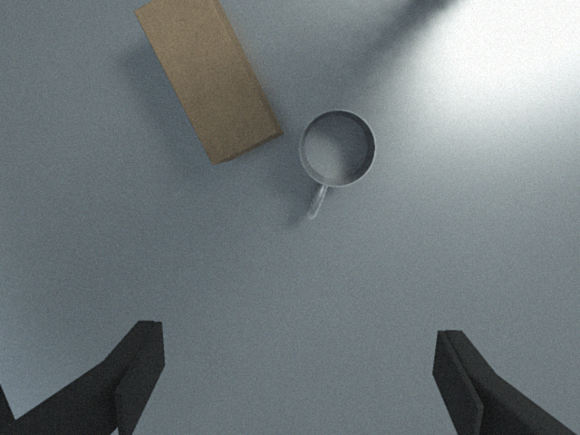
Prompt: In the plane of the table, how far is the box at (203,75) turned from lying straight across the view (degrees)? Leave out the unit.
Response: 64

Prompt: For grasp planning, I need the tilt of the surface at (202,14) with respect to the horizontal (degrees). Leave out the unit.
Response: 0

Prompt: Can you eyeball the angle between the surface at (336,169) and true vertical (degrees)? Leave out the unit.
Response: 90

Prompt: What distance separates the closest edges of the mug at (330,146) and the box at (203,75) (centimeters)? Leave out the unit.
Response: 2

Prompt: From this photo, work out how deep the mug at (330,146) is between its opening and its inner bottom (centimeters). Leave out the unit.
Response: 6

